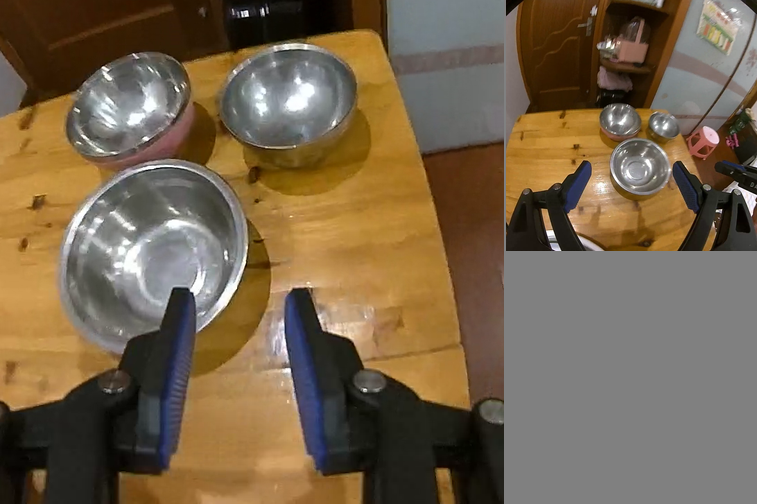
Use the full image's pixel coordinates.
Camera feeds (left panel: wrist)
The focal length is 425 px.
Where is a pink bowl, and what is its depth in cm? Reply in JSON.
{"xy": [130, 111], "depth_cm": 39.2}
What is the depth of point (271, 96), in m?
0.356
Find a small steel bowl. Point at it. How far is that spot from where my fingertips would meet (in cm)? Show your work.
Where the fingertips would meet: at (241, 306), depth: about 12.9 cm
Small steel bowl: at (289, 101), depth: about 35.2 cm
Ahead = object depth - fingertip depth = 35.2 - 12.9 = 22.3 cm
Right of the fingertips: about 4.3 cm
Down from the fingertips: about -11.1 cm
Total distance = sqrt(ahead^2 + right^2 + down^2) = sqrt(22.3^2 + 4.3^2 + (-11.1)^2) = 25.3 cm
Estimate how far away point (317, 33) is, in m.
0.988
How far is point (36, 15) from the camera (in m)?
1.354
